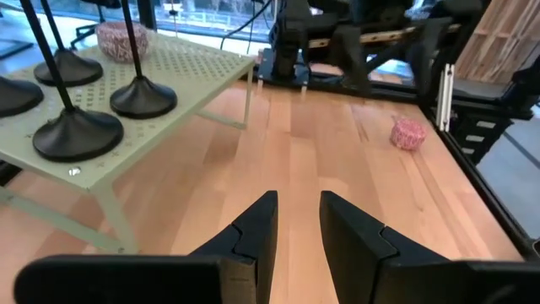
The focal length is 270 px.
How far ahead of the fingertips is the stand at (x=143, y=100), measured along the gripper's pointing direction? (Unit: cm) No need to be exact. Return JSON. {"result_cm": 19}
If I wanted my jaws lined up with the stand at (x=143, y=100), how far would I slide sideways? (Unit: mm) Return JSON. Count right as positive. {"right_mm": -146}
